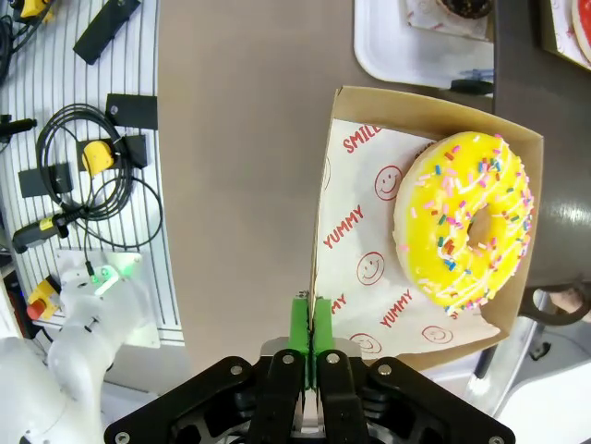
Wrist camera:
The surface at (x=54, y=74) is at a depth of 493 mm.
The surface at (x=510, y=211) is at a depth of 151 mm.
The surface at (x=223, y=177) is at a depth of 434 mm.
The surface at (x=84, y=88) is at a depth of 511 mm.
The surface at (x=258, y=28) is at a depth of 369 mm.
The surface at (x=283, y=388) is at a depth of 89 mm.
